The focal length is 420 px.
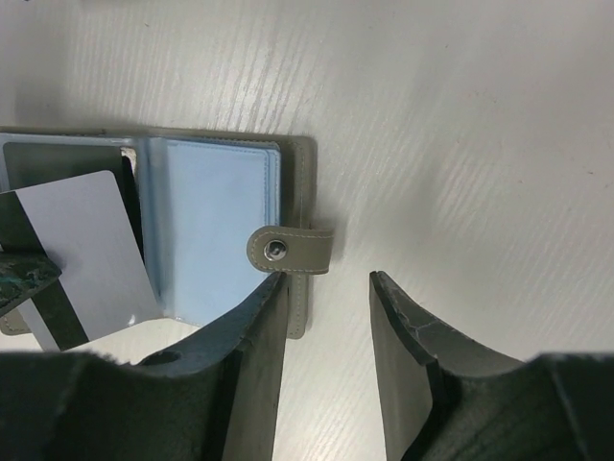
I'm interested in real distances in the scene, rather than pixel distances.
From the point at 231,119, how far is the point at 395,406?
0.153 metres

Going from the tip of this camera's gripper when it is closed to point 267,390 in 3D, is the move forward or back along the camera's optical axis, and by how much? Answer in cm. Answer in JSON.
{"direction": "back", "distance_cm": 5.0}

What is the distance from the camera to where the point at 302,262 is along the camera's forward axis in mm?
186

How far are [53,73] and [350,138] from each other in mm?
151

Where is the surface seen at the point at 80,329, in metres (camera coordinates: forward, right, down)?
(0.206, -0.109, 0.048)

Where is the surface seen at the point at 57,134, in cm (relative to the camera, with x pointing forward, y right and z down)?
(19.1, -11.1, -4.3)

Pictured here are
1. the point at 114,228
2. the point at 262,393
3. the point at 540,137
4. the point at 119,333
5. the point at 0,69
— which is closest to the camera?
the point at 262,393

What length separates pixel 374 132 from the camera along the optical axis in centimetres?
18.6

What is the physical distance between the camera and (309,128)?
19.2 centimetres

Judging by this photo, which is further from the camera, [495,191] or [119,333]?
[119,333]

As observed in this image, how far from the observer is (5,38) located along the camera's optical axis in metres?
0.211

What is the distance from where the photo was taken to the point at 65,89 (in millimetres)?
212

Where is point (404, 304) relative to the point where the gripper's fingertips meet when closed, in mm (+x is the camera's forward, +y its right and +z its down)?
(-42, 18, 2)

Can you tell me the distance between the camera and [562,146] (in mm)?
170

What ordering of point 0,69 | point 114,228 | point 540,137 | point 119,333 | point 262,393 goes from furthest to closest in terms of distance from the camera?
point 119,333 > point 0,69 > point 114,228 > point 540,137 > point 262,393

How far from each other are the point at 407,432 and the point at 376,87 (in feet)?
0.478

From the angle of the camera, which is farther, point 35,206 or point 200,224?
point 200,224

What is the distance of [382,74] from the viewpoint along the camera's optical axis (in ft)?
0.584

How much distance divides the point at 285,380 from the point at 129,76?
17.9 centimetres

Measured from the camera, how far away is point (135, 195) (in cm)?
20.0

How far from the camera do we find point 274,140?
19.6 centimetres

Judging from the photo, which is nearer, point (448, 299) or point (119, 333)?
point (448, 299)

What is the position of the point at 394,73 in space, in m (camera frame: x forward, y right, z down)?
(0.177, 0.038, -0.068)

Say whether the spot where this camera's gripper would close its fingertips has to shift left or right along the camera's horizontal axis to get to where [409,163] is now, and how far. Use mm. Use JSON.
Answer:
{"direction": "right", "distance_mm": 39}

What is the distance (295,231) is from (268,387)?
0.287 feet

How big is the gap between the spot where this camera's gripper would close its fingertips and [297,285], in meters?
0.063

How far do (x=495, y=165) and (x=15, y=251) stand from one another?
209mm
